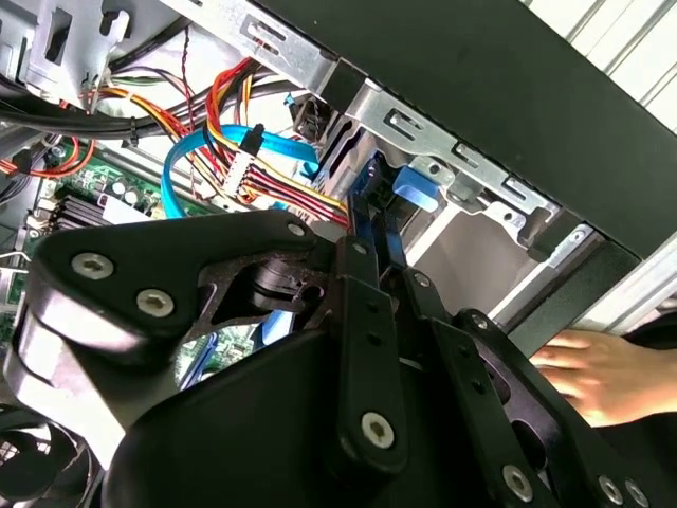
depth at point (242, 102)	8.6 inches
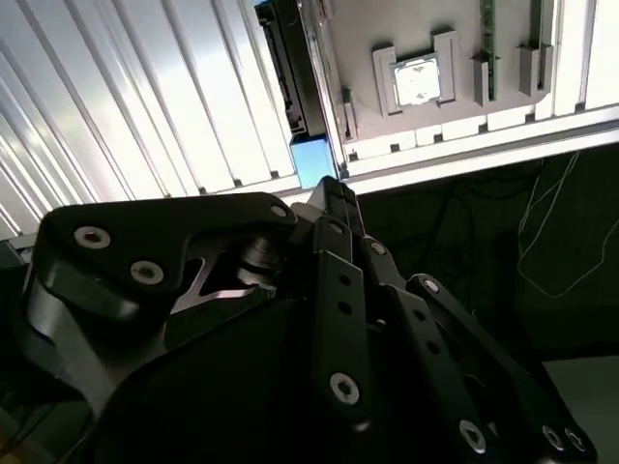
depth at point (549, 171)	48.3 inches
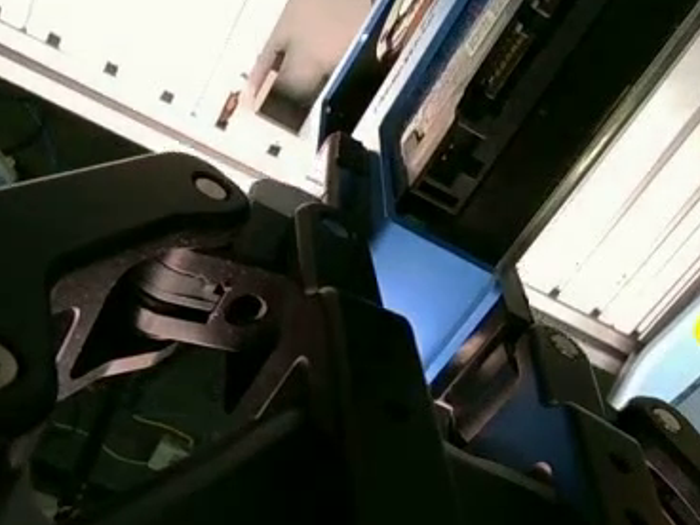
depth at point (44, 116)	54.0 inches
